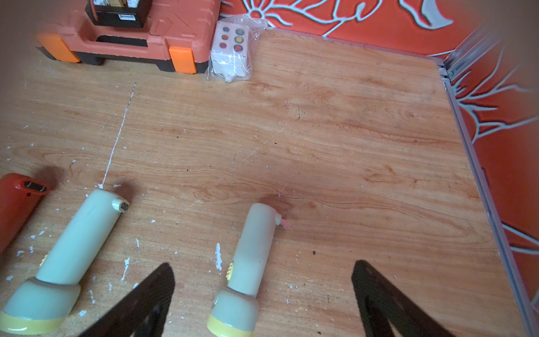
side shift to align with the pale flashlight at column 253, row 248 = 12 mm to the left.
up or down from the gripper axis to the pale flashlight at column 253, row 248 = Down.
